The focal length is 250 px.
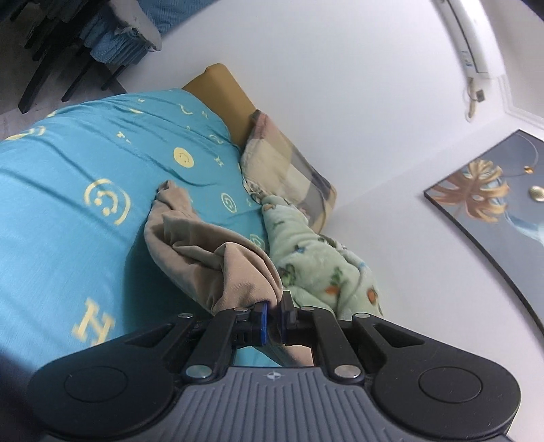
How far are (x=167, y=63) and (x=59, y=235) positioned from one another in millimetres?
1254

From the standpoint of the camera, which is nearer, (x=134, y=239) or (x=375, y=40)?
(x=134, y=239)

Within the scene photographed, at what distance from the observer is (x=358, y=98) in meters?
1.22

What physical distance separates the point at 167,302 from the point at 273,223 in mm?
604

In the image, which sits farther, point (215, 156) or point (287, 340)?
point (215, 156)

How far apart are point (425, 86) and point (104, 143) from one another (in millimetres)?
1665

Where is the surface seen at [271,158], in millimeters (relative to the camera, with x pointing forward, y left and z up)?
(1089, 15, 337)

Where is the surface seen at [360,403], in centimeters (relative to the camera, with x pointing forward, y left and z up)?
(4.7, -2.0, -3.9)

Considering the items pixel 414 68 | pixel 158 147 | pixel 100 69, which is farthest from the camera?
pixel 414 68

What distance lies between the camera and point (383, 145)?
1380 millimetres

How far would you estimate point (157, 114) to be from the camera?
0.56 m

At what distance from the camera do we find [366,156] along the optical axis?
1.42 m

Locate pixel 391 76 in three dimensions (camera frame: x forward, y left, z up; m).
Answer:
(1.144, -0.671, 0.912)

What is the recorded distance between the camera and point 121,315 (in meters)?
0.25

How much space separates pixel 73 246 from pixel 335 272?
645mm

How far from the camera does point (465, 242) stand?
90.8 centimetres

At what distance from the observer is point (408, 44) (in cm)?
102.2

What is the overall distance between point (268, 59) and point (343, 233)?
3.452ft

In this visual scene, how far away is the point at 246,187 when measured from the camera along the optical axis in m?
0.99

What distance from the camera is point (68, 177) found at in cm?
24.8

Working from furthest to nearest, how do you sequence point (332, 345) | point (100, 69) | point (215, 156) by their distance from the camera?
1. point (100, 69)
2. point (215, 156)
3. point (332, 345)

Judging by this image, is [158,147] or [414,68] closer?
[158,147]

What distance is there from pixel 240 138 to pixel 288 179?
0.31 m
